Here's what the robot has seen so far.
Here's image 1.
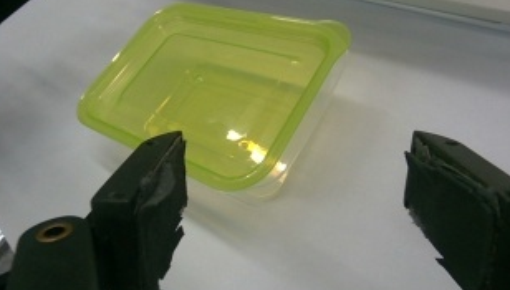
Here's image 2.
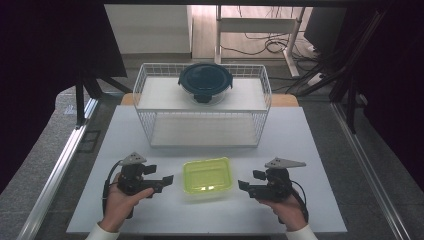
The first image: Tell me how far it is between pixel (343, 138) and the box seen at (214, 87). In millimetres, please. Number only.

83

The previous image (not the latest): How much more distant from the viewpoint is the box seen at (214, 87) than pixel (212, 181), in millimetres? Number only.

37

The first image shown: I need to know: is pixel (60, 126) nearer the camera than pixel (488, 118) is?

no

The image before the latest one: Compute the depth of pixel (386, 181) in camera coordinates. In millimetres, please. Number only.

194

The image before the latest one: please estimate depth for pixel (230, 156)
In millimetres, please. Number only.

179

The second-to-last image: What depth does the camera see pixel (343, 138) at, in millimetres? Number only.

216

